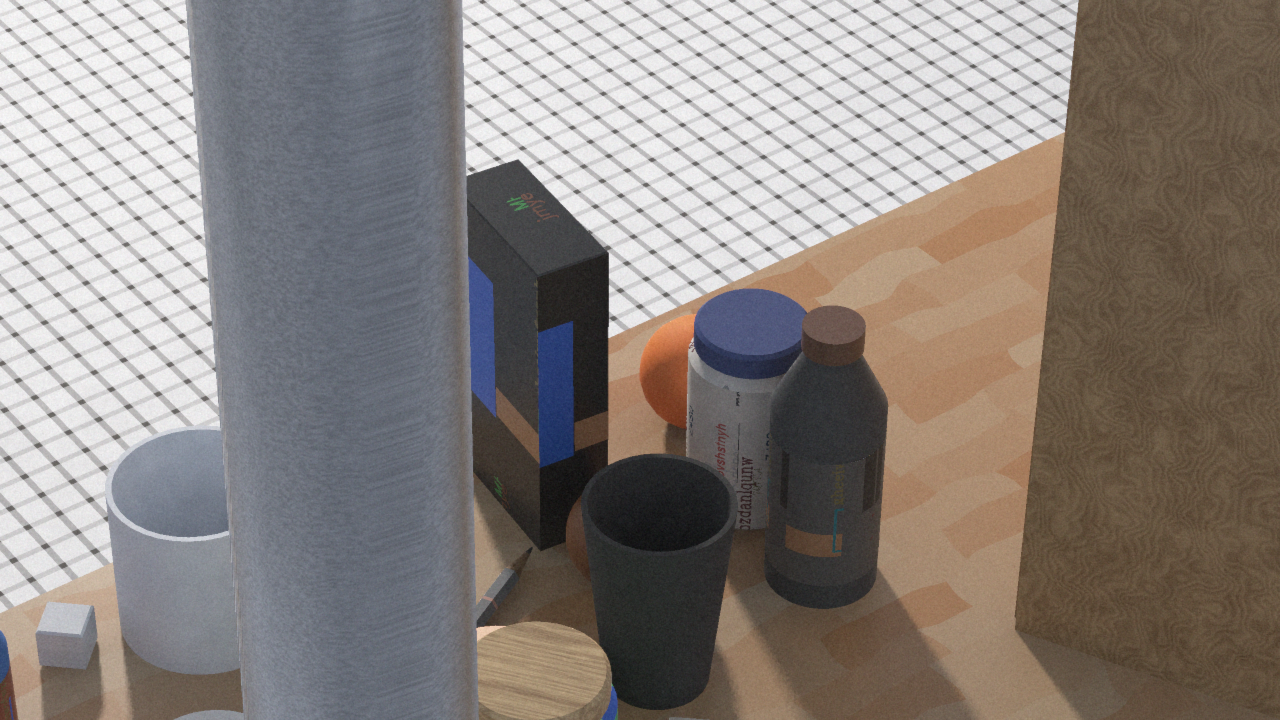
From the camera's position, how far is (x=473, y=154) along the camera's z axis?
141.28 inches

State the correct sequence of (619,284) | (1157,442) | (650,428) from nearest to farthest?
(1157,442) → (650,428) → (619,284)

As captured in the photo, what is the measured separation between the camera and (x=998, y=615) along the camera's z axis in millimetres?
1689

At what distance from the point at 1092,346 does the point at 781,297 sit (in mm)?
198

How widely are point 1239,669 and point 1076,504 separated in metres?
0.112

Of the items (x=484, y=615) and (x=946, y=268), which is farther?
(x=946, y=268)

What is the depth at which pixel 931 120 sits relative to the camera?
3646 millimetres

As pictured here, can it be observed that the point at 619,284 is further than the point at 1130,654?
Yes

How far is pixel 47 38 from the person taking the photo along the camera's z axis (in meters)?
3.754

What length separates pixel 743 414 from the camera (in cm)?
168.3

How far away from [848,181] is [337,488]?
8.501ft

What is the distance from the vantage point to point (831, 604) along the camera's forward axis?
169.1cm

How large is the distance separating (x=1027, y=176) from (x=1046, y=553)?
394 millimetres

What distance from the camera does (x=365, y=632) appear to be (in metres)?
1.028

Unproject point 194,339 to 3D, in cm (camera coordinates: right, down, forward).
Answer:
(-43.2, -2.0, 333.8)

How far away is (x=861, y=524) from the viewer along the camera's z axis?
166.5 cm

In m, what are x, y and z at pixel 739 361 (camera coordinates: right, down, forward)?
(0.048, 0.001, 1.667)

